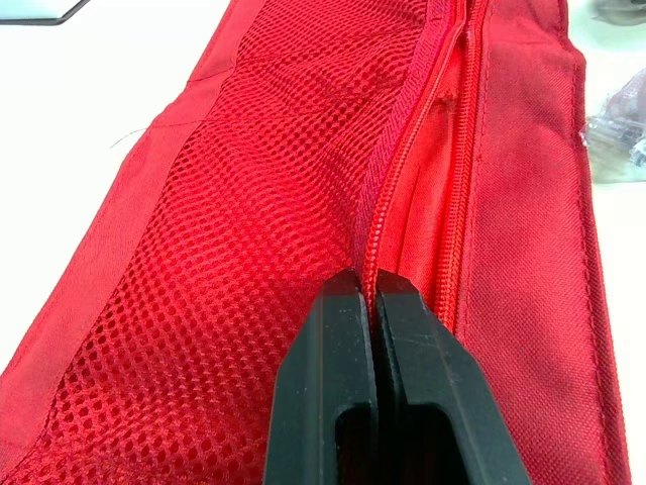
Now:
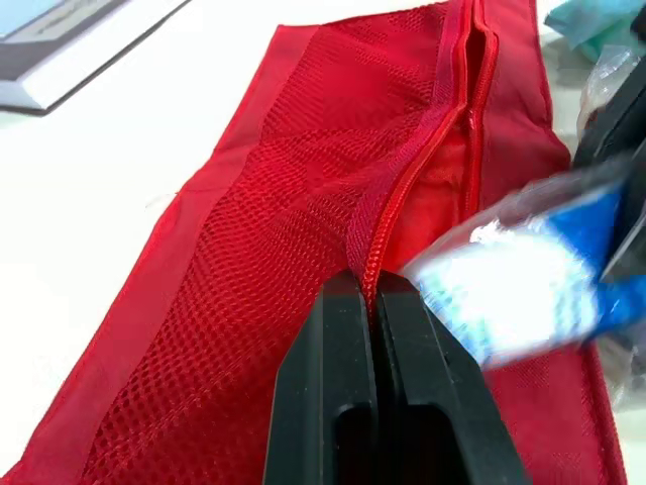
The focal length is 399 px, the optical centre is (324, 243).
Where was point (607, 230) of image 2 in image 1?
out of view
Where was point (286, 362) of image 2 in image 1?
on the gripper
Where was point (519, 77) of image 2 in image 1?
out of view
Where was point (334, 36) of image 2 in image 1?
out of view
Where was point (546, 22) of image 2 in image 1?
out of view
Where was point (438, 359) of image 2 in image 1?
on the gripper
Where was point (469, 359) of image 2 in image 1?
on the gripper
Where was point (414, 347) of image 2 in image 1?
on the gripper
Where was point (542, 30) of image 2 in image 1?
out of view
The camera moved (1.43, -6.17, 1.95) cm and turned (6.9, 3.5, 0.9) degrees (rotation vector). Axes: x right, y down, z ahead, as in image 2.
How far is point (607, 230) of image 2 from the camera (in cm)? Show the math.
In image 1: out of view, so can't triangulate
Estimated depth ≈ 9.4 cm
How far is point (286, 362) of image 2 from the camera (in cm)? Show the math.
In image 1: it moves with the camera, so can't triangulate
Estimated depth ≈ 6.7 cm
